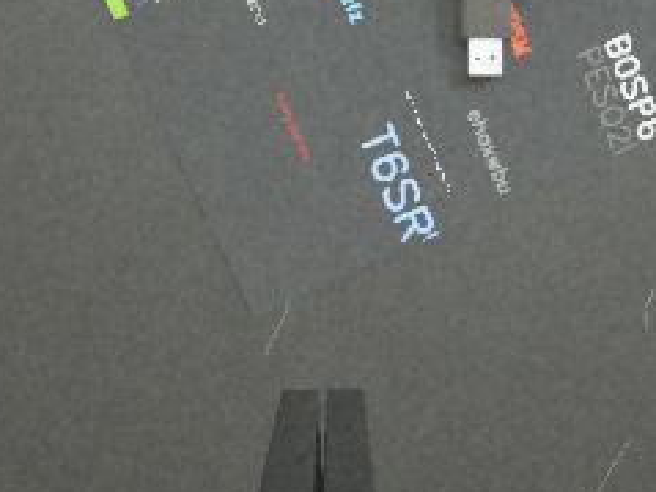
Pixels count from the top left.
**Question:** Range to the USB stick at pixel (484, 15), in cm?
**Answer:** Roughly 35.3 centimetres from the viewpoint.

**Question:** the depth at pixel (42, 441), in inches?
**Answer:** Looks like 14.6 inches.

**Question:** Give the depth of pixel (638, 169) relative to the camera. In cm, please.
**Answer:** Its depth is about 37.0 centimetres.

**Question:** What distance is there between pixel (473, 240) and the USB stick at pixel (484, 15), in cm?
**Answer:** Around 7.9 centimetres.

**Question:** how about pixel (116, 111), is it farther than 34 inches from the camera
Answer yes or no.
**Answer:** No.

